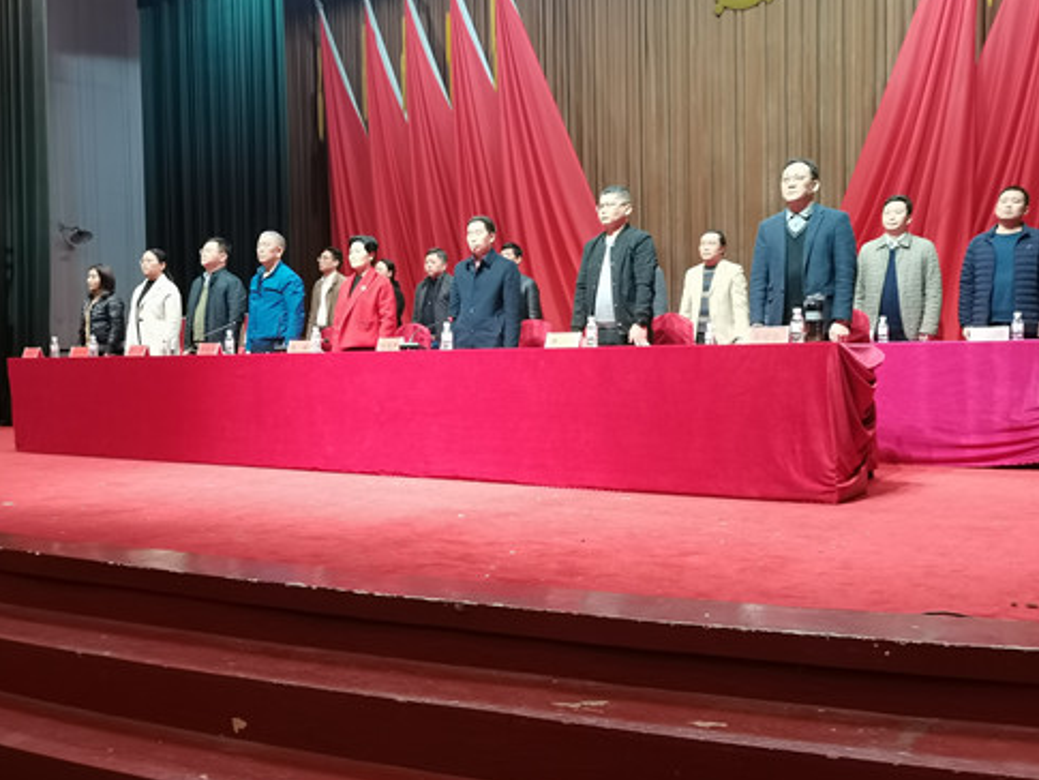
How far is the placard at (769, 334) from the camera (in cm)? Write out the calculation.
Endpoints: (746, 334), (789, 334)
Physical span ≈ 21.0 cm
Apparent span = 789 − 746 = 43 px
Focal length ≈ 1040 px
Distance from the camera = focal length × physical span / apparent span = 1040 × 21.0 / 43 = 507.9 cm
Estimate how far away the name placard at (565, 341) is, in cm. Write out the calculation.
Endpoints: (544, 340), (582, 340)
Physical span ≈ 21.0 cm
Apparent span = 582 − 544 = 38 px
Distance from the camera = focal length × physical span / apparent span = 1040 × 21.0 / 38 = 574.7 cm
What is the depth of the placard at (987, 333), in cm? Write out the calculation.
Endpoints: (963, 334), (1011, 332)
Physical span ≈ 28.9 cm
Apparent span = √((1011 − 963)² + (334 − 332)²) = 48 px
Distance from the camera = focal length × physical span / apparent span = 1040 × 28.9 / 48 = 626.2 cm
